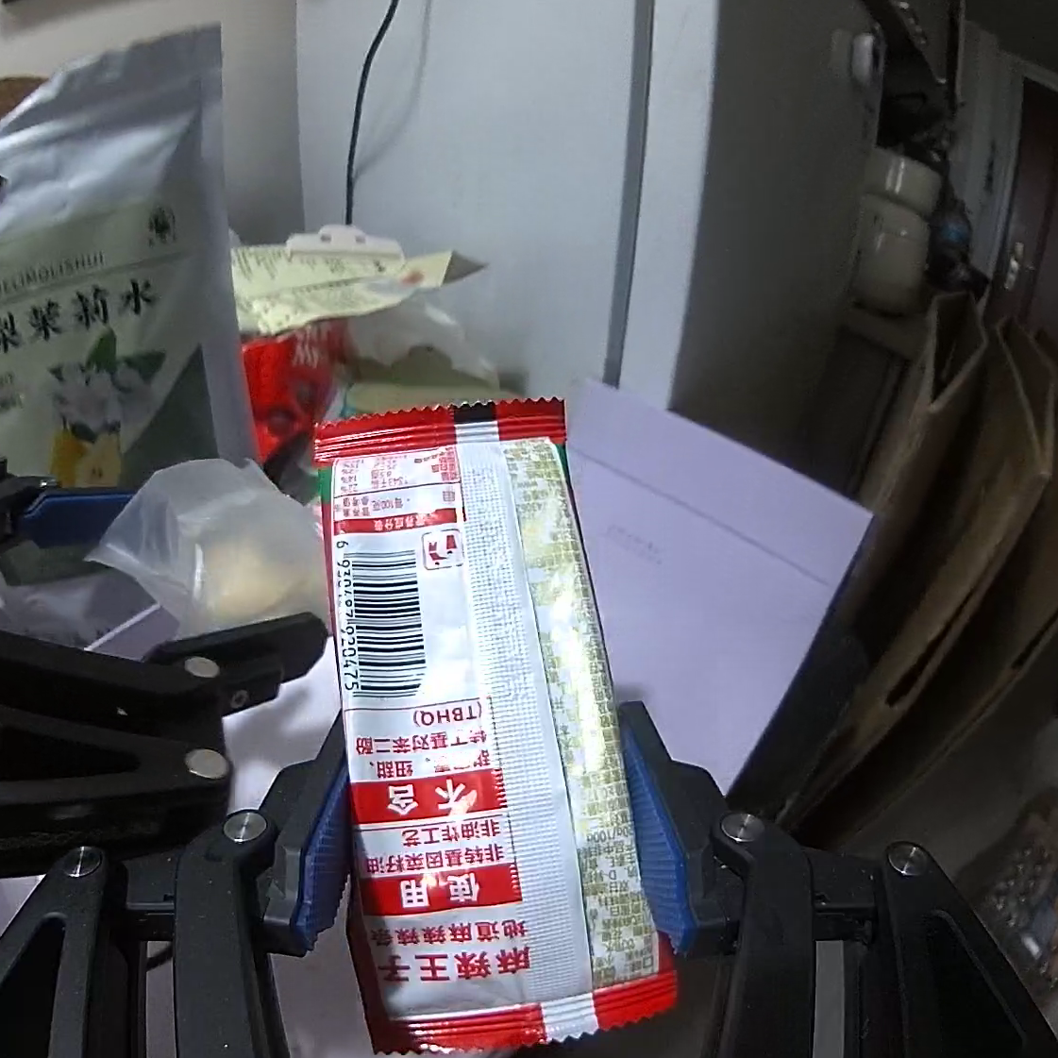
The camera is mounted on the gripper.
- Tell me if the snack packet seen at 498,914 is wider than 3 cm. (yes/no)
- yes
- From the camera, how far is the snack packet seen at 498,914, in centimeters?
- Roughly 8.2 cm.
